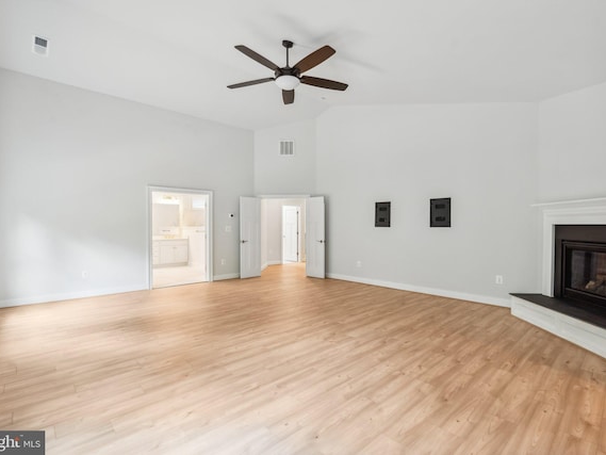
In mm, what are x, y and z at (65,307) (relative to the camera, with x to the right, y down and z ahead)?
(-3582, 1207, 4858)

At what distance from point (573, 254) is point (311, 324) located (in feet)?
11.7

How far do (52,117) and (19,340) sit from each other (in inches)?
139

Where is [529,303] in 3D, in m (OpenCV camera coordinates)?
(2.96, 0.99, 4.01)

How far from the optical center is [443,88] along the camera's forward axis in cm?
460

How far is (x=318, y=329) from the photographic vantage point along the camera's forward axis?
3.78 meters

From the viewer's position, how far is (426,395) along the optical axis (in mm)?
2312

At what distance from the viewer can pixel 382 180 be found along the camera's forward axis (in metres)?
6.24

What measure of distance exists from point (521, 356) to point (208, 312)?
3819 millimetres

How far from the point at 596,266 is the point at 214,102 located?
21.2 feet

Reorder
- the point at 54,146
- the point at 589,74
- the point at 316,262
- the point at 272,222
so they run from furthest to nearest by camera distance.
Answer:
the point at 272,222 > the point at 316,262 > the point at 54,146 > the point at 589,74

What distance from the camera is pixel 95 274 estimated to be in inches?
218

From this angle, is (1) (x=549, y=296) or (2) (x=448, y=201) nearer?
(1) (x=549, y=296)

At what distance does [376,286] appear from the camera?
633 cm

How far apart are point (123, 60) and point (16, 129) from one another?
6.53 ft

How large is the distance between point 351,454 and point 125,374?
202cm

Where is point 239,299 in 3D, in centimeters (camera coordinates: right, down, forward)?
(-108, 123, 536)

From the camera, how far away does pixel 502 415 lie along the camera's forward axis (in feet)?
6.79

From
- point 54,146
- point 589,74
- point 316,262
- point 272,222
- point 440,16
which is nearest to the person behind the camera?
point 440,16

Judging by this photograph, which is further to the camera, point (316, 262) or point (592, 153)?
point (316, 262)

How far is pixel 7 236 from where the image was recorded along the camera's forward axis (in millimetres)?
4808

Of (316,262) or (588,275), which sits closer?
(588,275)

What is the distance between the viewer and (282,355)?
3064mm
